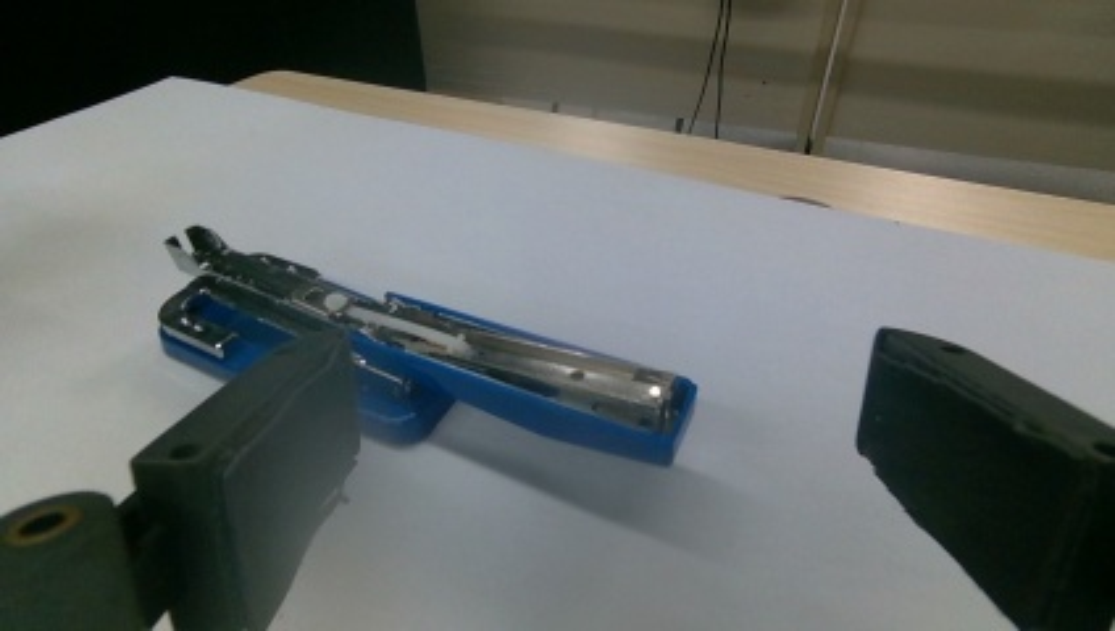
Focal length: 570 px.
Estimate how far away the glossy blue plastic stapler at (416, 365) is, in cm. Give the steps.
Real size: about 4.8 cm
Endpoints: (393, 443), (435, 305)
Size in the image = sqrt((435 - 393)^2 + (443 - 305)^2) = 144 px
Depth = focal length * real size / size in the image = 570 * 4.8 / 144 = 19.0 cm
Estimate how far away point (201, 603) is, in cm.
6.1
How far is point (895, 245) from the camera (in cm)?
25.9
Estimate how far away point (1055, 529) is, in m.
0.06
